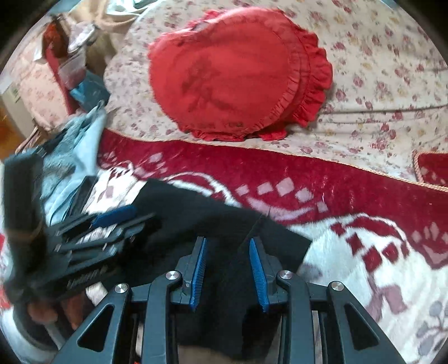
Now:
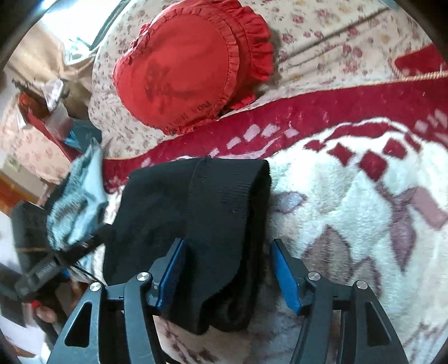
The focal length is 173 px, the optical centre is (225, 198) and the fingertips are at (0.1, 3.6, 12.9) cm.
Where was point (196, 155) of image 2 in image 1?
[219, 182]
